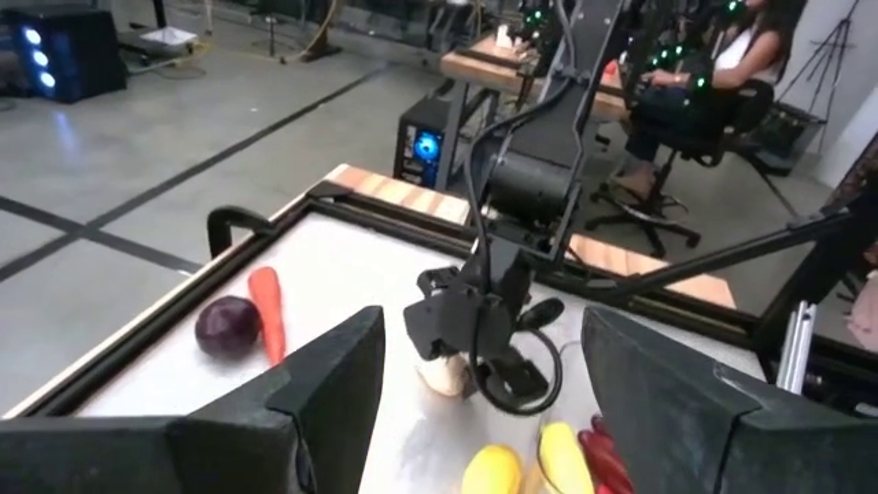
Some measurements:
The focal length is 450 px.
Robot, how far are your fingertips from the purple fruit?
43.0 centimeters away.
